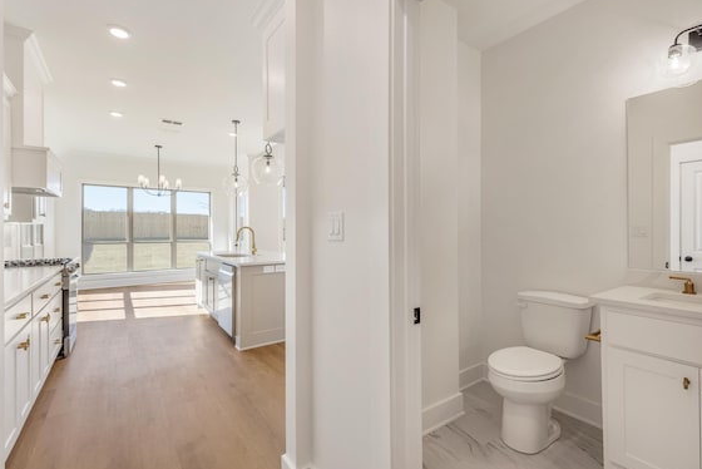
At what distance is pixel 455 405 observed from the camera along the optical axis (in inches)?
87.8

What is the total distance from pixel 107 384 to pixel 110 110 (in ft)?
11.8

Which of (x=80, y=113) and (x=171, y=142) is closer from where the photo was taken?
(x=80, y=113)

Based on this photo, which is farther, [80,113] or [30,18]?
[80,113]

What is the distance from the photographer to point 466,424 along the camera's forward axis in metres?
2.13

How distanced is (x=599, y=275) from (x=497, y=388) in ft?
3.24

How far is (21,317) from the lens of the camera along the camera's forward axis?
2001 millimetres

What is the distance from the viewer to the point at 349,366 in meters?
1.32

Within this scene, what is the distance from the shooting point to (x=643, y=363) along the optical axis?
4.76 ft

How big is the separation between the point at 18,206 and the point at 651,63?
203 inches

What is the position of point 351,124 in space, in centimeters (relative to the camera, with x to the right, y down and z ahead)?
(0, -44, 131)

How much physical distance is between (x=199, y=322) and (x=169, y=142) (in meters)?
3.50

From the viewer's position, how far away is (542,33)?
2.34m

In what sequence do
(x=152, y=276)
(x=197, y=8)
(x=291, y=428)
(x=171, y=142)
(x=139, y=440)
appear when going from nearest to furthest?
(x=291, y=428) < (x=139, y=440) < (x=197, y=8) < (x=171, y=142) < (x=152, y=276)

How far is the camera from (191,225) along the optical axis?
805 centimetres

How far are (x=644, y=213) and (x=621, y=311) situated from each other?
0.73 metres

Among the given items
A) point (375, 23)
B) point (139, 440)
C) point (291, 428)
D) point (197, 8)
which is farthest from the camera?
point (197, 8)

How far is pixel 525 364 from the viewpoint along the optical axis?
1841mm

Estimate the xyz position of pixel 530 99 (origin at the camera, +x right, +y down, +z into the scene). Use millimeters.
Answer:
(1339, -1001, 2413)

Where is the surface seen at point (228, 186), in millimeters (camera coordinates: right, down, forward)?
(-1893, -750, 5148)

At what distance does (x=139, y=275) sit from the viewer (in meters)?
7.39

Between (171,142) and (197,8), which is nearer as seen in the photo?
(197,8)

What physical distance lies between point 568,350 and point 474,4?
2.35 m
